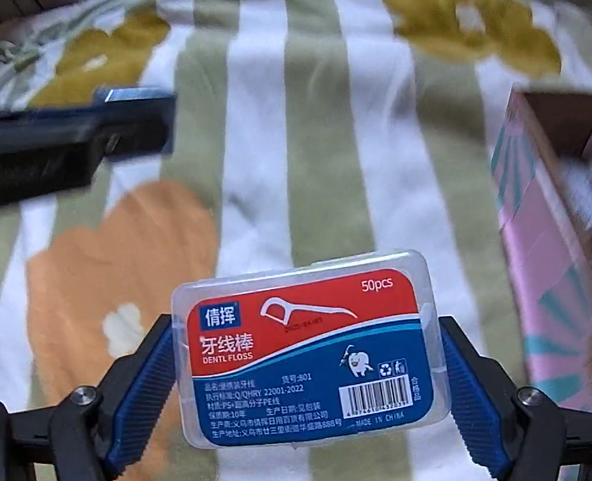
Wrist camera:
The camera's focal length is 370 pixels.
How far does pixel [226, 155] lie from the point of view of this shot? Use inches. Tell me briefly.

The distance from the camera to pixel [226, 155] is 13.5in.

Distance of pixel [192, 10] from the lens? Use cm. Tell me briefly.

The depth of pixel [192, 10] is 45.0cm.

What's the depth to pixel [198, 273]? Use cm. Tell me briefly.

Pixel [198, 273] has a depth from the camera of 29.1cm.

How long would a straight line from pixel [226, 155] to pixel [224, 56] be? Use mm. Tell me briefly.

Pixel [226, 155] and pixel [224, 56] sit about 138mm from each other.

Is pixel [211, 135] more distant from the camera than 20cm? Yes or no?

yes

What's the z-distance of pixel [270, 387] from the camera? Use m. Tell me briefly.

Pixel [270, 387] is at a depth of 0.091m.

